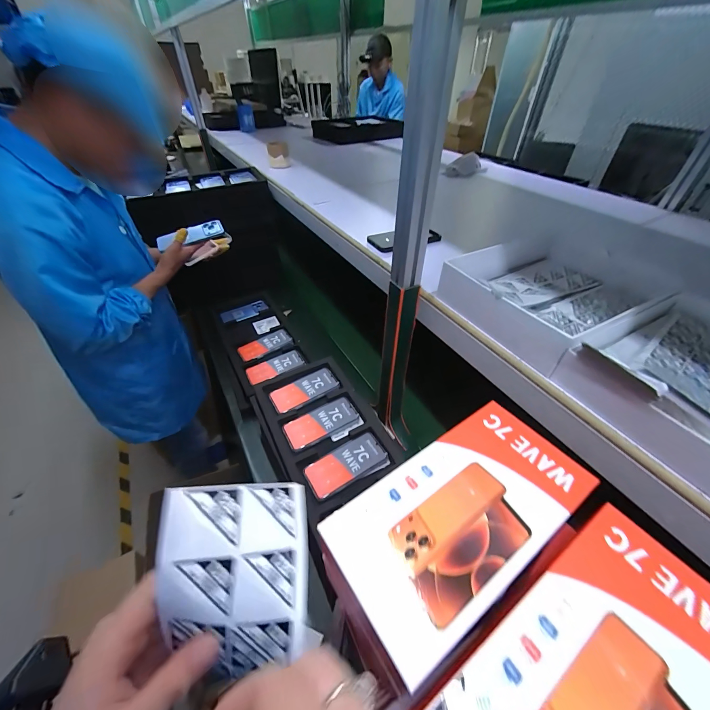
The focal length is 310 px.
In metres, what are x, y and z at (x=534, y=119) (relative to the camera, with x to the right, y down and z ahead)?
(0.905, -1.189, 1.585)

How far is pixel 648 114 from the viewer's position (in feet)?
4.828

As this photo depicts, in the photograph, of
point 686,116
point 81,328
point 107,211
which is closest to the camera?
point 81,328

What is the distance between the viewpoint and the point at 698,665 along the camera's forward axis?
156mm

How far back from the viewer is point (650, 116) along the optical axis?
58.03 inches

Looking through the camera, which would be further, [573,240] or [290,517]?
[573,240]

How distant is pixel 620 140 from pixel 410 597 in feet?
7.385

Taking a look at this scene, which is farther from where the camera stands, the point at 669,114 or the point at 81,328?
the point at 669,114

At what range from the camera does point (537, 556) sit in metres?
0.192

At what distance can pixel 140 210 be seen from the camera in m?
1.042

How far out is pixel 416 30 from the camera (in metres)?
0.352

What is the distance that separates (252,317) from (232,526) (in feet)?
3.353

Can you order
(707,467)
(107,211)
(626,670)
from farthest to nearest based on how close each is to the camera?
(107,211) → (707,467) → (626,670)

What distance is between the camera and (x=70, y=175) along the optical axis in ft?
2.160

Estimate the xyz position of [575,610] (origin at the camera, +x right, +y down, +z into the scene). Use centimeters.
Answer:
(12.2, 14.1, 17.4)

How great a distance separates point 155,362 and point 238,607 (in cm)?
83.4

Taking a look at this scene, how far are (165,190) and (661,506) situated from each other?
146.4 centimetres

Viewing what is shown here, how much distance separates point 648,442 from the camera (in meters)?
0.343

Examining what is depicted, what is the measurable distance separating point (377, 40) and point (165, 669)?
2.790 metres

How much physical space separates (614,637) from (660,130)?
2.263m

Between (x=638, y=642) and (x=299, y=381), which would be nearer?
(x=638, y=642)

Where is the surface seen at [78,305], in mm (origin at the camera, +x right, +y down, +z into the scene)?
(-551, -98, 625)

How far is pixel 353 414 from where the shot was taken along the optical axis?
0.734 m
